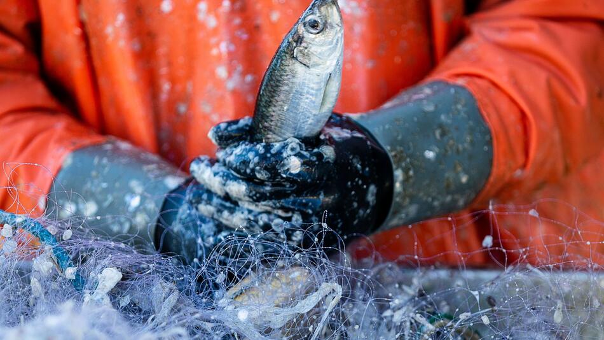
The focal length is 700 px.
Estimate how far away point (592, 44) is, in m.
0.634
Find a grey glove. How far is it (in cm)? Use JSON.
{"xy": [356, 171], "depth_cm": 50.1}
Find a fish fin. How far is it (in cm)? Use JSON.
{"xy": [332, 89], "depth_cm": 45.3}
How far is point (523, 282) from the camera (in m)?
0.480
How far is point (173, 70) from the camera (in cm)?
65.9
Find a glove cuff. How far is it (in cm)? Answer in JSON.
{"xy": [432, 150], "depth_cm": 56.8}
